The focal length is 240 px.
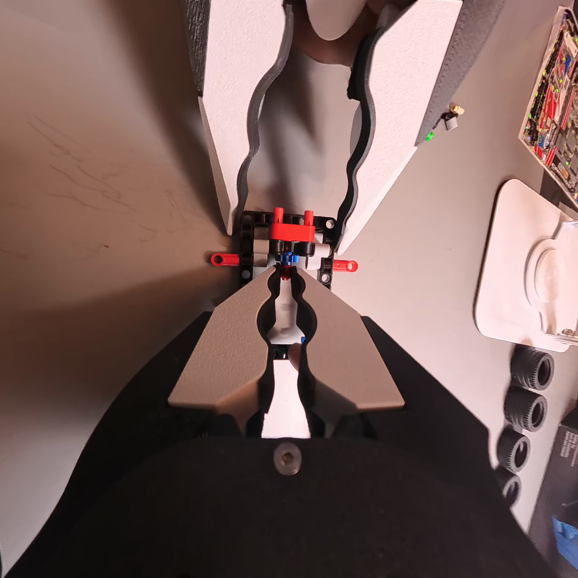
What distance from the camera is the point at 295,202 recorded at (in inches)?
6.41

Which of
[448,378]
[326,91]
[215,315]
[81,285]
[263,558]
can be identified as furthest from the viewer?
[448,378]

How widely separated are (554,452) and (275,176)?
0.511 meters

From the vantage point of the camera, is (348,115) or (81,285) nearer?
(81,285)

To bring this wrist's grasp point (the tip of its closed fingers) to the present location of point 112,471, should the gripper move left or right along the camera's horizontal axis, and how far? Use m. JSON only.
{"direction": "left", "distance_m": 0.037}

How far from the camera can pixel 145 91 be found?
12.6 centimetres

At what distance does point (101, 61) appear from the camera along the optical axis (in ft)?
0.386

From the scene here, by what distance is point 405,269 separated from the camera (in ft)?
0.678

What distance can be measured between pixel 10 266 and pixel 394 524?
168 mm

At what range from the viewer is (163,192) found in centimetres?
13.2

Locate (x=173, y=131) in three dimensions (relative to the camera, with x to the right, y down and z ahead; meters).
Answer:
(-0.063, -0.086, 0.132)

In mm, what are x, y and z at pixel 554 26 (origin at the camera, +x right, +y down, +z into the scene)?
(292, -288, 267)

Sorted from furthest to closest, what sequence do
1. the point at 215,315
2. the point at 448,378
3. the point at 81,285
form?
the point at 448,378 > the point at 81,285 > the point at 215,315

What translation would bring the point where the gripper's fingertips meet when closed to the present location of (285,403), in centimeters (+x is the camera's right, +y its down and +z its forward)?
(-0.3, 9.5, 1.8)

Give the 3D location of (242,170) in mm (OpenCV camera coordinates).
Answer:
(-22, -56, 114)

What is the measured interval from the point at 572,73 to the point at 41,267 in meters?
0.546

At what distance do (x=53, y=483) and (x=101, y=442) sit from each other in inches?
4.62

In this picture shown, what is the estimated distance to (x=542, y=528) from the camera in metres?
0.317

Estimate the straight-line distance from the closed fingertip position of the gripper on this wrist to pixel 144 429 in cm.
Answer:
11.2

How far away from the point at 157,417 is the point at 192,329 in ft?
0.106

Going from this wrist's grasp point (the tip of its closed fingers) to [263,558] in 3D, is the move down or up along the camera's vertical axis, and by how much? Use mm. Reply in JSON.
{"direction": "down", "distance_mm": 57}

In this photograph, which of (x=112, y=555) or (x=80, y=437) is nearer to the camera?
(x=112, y=555)

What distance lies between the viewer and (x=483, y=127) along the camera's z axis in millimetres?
233

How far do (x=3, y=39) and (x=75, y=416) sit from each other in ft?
0.569

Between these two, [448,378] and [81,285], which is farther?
[448,378]

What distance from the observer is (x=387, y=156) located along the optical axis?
0.341 ft

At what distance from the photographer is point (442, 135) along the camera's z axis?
212mm
